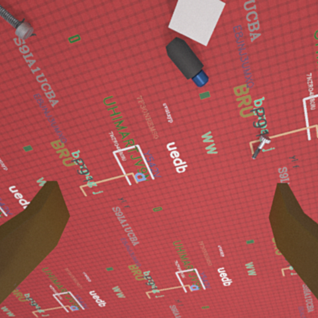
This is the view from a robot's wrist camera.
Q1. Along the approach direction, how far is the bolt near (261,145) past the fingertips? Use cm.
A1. The bolt near (261,145): 17.0 cm.

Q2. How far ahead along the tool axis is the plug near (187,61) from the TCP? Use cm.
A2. Still 17.2 cm.

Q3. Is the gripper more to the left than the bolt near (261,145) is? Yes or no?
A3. Yes.

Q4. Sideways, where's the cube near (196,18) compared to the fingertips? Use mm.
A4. Close to 13 mm right.

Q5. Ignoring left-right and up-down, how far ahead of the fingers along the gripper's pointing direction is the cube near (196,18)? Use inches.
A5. 6.4 in ahead.

